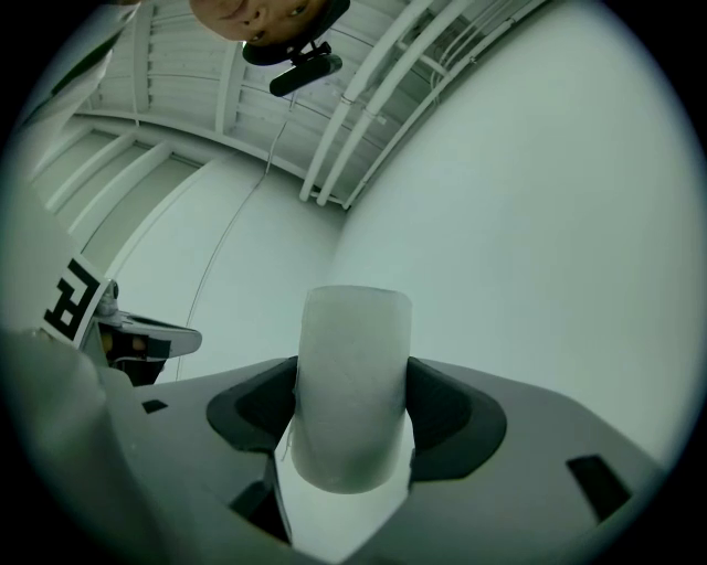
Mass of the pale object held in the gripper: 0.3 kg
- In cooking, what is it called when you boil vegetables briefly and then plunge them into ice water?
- Blanching
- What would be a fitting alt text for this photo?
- A fisheye view of a gripper holding a pale, rounded object beneath a white beamed ceiling.
- Quick one: depth of the point at pixel (x=356, y=342)? Use mm.
- roughly 72 mm
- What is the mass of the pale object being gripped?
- The pale object has a mass of 0.3 kg.
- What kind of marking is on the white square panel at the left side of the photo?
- It has a bold, black, blocky pattern that looks like a fiducial marker.
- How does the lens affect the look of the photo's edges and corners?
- The wide fisheye lens curves the scene and leaves the corners black.
